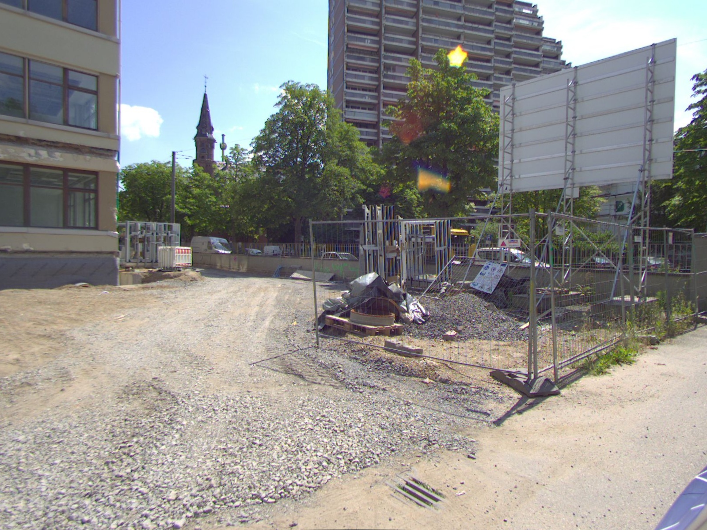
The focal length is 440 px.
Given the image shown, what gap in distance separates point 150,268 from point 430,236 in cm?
1538

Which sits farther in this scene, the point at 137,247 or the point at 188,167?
the point at 188,167

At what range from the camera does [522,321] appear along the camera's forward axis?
9.64m

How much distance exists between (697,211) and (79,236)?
34.8 meters

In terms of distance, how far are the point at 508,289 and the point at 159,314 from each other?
9.05 metres

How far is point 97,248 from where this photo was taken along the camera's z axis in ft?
64.4

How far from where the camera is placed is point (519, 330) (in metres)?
8.27

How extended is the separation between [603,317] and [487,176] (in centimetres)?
1087

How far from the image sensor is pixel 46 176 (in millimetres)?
20417

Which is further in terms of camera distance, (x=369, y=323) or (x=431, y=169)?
(x=431, y=169)

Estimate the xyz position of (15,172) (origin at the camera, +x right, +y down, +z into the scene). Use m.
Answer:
(-13.70, -3.62, 17.88)

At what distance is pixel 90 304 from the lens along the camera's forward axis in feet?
36.9

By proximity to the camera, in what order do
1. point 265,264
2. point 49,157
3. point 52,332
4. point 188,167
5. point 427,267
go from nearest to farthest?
point 52,332
point 427,267
point 49,157
point 265,264
point 188,167

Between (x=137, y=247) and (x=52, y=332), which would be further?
(x=137, y=247)

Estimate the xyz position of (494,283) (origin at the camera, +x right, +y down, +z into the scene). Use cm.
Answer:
(393, 50, 1217)

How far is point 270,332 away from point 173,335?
5.55 feet

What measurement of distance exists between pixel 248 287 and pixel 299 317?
756 centimetres

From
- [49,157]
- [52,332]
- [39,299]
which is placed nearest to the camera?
[52,332]

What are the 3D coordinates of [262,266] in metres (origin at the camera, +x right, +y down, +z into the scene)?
(-5.71, 0.11, 27.66)

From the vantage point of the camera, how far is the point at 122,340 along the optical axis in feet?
23.8

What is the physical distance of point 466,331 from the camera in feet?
25.4

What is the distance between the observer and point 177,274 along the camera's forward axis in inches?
842

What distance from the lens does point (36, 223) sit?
724 inches
